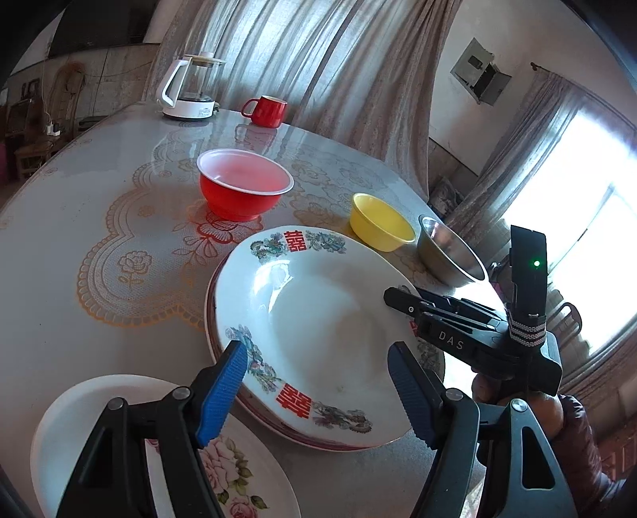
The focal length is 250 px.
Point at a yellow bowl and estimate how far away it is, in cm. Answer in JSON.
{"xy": [385, 234], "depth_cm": 31.7}
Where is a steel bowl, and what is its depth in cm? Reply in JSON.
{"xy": [432, 242], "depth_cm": 34.6}
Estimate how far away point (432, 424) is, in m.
0.063
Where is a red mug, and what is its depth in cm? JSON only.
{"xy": [268, 114], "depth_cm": 55.4}
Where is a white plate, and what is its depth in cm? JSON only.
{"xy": [299, 294], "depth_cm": 21.5}
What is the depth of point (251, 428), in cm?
13.3
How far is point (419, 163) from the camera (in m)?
1.818
